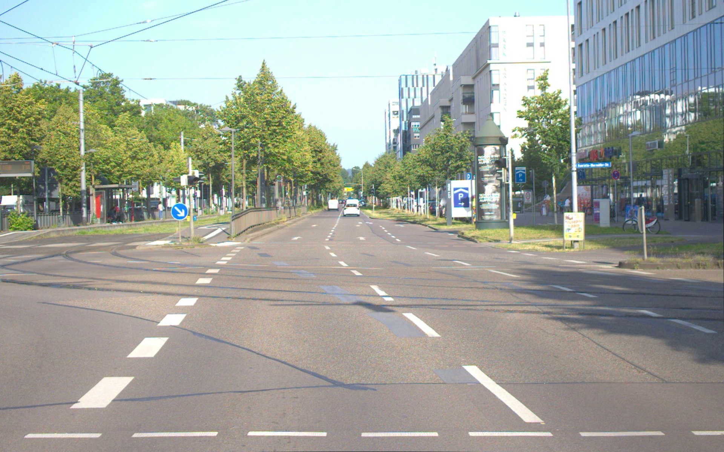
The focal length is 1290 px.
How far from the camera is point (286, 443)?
7936 millimetres

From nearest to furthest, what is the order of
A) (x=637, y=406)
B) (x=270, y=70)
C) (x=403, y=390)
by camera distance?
(x=637, y=406)
(x=403, y=390)
(x=270, y=70)

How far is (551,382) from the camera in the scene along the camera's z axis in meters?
10.5

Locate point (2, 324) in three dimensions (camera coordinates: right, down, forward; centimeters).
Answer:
(-432, 124, 1563)

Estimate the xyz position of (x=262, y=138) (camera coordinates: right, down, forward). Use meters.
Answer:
(-4.89, -4.14, 64.81)

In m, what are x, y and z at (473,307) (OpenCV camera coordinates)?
(1.54, 1.15, 17.40)

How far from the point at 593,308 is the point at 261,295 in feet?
17.5

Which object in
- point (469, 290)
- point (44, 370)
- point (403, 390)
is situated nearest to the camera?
point (403, 390)

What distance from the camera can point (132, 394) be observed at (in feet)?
32.5

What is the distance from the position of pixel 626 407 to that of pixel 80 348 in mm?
5903

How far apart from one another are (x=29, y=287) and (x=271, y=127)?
43.8 meters

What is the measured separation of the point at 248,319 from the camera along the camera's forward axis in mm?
15631

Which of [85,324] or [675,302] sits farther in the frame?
[675,302]

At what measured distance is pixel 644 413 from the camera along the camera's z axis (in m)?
9.02

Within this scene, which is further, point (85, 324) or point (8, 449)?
point (85, 324)

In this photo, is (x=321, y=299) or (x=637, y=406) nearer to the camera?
(x=637, y=406)

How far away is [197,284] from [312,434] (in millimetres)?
14633

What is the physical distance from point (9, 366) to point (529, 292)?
33.8 ft

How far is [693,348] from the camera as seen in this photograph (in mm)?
12539

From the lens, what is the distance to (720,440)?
812cm

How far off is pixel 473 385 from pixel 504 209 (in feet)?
163

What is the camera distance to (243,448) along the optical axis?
7.75 meters

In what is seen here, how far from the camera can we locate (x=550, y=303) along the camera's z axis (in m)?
18.0
